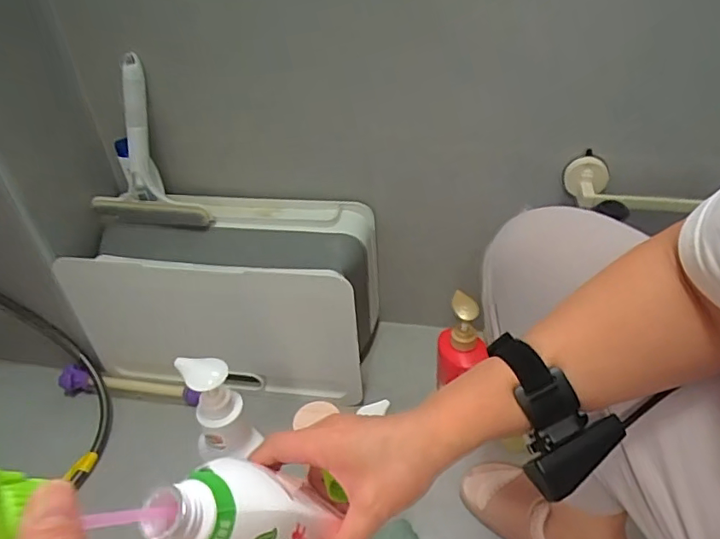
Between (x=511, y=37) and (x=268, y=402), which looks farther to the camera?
(x=268, y=402)

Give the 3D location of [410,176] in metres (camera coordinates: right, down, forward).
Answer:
(0.079, -0.145, 0.820)

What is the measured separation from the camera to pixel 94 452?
85.0cm

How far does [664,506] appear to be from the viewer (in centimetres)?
39.2

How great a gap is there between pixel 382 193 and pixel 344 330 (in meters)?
0.228

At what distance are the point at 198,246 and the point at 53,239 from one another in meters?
0.323

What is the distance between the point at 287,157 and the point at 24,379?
615 millimetres

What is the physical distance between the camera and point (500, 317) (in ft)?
1.614

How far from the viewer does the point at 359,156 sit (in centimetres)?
77.4

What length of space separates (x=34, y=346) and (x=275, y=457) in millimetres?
886

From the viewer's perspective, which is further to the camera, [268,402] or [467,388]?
[268,402]

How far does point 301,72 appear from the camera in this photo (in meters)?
0.629

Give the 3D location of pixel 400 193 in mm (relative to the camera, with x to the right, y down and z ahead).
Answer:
(65, -123, 852)

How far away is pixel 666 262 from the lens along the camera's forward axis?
1.142ft

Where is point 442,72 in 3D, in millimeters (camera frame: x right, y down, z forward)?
(91, -217, 584)

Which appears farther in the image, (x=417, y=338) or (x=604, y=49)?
(x=417, y=338)

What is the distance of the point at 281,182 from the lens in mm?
883

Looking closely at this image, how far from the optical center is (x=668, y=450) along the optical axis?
384 millimetres

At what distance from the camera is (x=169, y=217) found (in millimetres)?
896

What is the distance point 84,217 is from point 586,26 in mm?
898

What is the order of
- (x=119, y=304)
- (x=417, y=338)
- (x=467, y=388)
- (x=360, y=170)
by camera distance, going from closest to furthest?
1. (x=467, y=388)
2. (x=360, y=170)
3. (x=119, y=304)
4. (x=417, y=338)

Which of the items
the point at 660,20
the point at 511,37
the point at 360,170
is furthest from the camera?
the point at 360,170

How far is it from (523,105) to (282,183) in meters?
0.401
